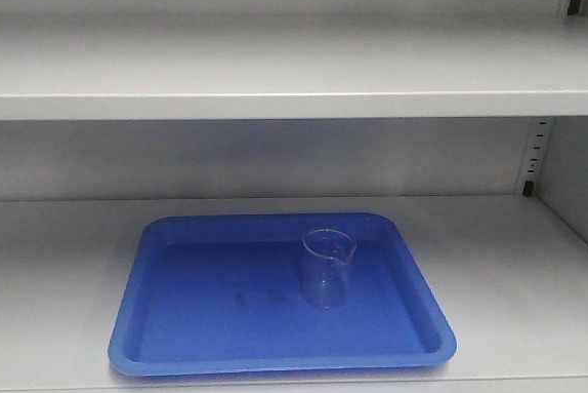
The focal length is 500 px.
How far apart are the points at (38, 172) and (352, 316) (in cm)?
52.7
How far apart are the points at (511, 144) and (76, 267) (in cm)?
66.2
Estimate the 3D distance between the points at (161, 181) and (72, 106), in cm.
43.6
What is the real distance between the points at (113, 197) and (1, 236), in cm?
16.6
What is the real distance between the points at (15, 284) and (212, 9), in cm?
43.1
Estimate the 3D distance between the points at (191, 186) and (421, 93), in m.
0.50
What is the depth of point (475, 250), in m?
0.68
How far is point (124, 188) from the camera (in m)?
0.79
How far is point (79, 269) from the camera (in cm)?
63.6
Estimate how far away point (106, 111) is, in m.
0.36
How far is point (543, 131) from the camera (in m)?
0.76
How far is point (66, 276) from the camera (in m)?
0.62
